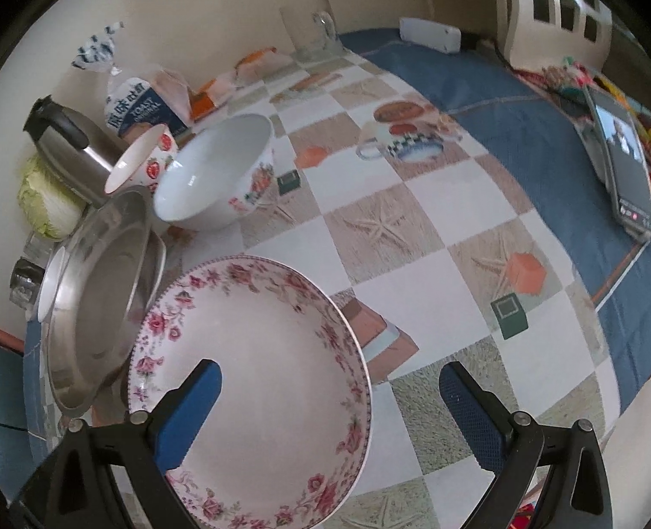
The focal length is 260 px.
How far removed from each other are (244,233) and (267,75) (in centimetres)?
34.0

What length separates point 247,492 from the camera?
11.3 cm

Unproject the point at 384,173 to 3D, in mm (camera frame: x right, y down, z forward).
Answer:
(46, -72, 195)

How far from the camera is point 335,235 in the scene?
0.595 feet

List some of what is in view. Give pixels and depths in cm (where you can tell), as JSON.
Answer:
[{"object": "flower-printed bowl", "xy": [216, 171], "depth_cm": 21.7}, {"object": "flowered plate", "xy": [255, 368], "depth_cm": 15.2}, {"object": "phone", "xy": [623, 163]}, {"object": "glass mug", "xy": [315, 30]}, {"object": "steel plate", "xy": [101, 291], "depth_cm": 20.5}]

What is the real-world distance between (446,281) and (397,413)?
0.083 meters

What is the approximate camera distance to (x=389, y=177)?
0.191 metres

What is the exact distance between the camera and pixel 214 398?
0.091 meters

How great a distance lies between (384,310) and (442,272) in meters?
0.044

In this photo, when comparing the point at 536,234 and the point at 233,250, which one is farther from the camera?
the point at 233,250

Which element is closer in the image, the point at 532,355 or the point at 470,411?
the point at 470,411

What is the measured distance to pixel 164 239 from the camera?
24.1cm

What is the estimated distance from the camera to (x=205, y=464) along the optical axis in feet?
0.418

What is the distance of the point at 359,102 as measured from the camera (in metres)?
0.248

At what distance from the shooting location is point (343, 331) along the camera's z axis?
4.86 inches

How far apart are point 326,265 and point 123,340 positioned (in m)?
0.147

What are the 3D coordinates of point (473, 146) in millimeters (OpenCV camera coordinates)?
(127, -105, 184)

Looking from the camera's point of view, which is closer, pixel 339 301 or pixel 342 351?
pixel 342 351
